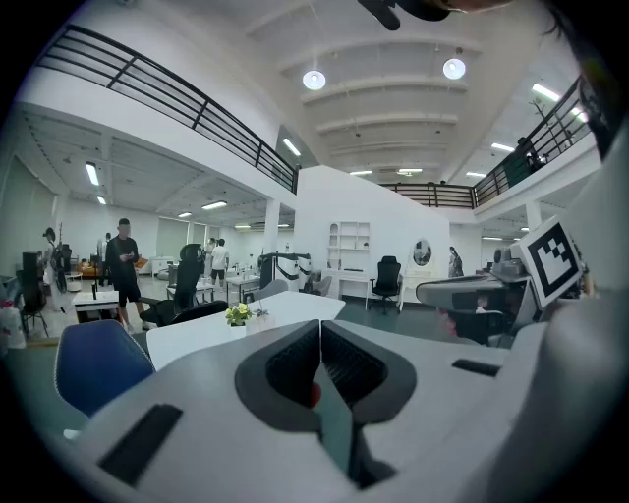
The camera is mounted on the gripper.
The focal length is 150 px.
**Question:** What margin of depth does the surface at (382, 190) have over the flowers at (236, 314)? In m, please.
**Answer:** 2.68

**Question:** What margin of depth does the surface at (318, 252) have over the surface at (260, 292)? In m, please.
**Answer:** 1.98

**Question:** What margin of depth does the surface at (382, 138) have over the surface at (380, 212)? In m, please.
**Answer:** 1.55

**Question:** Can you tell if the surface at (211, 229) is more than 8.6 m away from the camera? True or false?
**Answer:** False

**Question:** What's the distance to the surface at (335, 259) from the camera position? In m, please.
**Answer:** 3.46

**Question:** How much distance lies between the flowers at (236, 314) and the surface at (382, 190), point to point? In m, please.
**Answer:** 3.71

